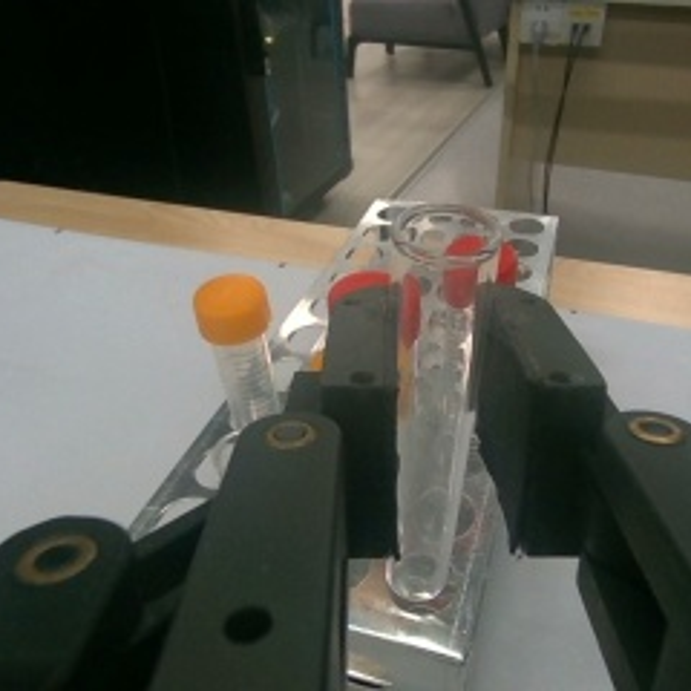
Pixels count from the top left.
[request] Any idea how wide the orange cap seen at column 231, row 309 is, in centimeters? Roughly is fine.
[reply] 2 centimeters wide.
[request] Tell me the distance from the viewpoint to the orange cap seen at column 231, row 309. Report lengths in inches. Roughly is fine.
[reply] Looks like 7 inches.
